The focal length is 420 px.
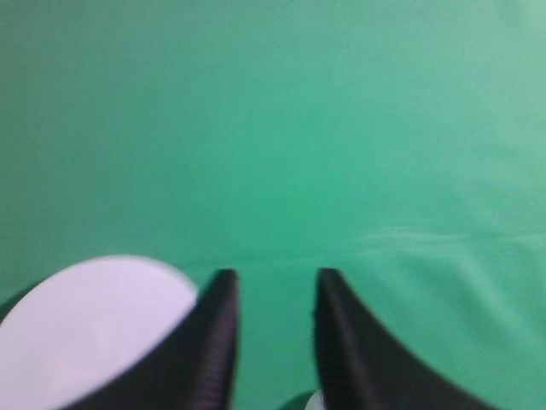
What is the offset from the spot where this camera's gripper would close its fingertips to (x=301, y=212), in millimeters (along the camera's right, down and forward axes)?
(16, -18, 146)

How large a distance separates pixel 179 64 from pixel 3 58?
0.306 feet

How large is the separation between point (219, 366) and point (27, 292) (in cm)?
20.3

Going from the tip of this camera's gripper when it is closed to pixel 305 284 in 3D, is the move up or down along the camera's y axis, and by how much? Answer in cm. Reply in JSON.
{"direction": "down", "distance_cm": 2.8}

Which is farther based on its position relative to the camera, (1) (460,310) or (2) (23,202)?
(1) (460,310)

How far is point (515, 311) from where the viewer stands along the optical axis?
0.298 metres

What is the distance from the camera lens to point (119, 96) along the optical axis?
24.3 centimetres

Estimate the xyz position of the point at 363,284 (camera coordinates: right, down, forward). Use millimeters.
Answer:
(59, 61, 276)

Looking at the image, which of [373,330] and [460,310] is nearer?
[373,330]

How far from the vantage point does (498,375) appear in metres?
0.296

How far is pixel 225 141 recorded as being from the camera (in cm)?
25.6

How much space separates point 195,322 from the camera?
3.43 inches

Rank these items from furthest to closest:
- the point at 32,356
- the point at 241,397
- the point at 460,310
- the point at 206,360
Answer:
the point at 460,310 → the point at 241,397 → the point at 32,356 → the point at 206,360

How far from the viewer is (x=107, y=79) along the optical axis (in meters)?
0.242

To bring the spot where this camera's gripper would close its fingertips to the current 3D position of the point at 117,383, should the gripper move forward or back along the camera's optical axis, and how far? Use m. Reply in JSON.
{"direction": "back", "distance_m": 0.054}

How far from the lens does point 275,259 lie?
263 millimetres

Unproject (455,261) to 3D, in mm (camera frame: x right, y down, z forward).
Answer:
(124, 49, 289)

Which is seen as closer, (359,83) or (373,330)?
(373,330)

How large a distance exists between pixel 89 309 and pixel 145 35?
158 mm

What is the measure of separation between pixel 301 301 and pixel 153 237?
10.0 centimetres

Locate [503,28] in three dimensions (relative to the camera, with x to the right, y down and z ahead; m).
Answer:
(0.160, -0.112, 0.294)

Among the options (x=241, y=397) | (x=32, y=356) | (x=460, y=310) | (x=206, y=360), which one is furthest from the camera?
(x=460, y=310)

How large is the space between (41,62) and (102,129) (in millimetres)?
48

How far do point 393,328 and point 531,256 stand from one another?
11.5 centimetres

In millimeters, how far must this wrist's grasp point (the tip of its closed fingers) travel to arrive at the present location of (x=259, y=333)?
152

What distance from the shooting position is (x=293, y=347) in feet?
0.872

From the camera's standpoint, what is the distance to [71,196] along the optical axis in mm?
238
